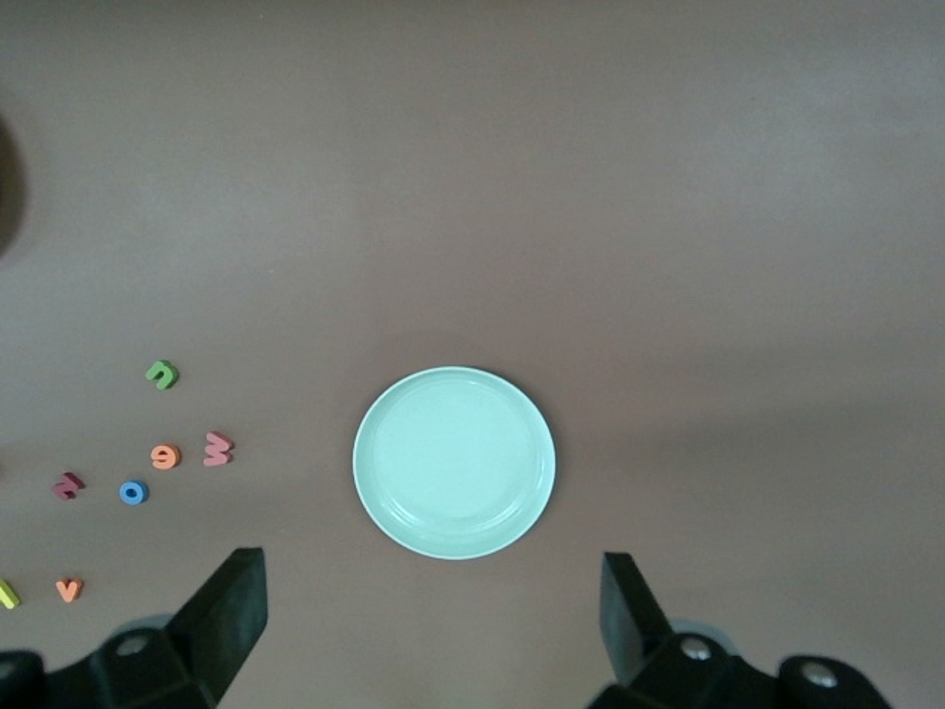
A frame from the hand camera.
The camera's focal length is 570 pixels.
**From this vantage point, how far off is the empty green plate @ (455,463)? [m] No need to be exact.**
around 0.58m

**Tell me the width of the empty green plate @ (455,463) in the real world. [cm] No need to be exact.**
around 20cm

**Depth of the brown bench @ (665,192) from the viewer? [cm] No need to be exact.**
around 53cm

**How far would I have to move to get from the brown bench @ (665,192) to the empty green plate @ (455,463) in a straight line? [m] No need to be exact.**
around 0.33m

